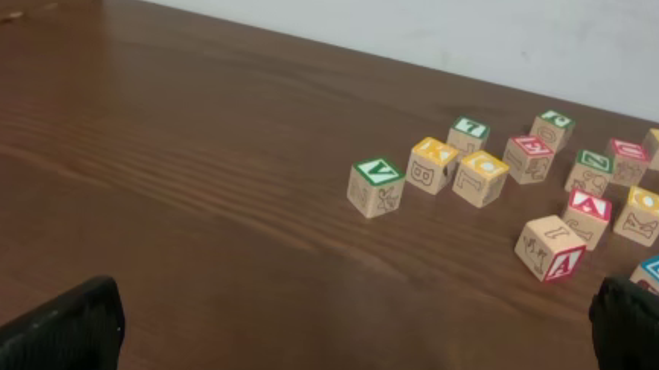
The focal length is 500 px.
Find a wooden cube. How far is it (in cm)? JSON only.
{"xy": [551, 247], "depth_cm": 32.0}
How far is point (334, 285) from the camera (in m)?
0.308
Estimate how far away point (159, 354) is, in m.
0.253
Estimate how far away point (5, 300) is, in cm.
26.7
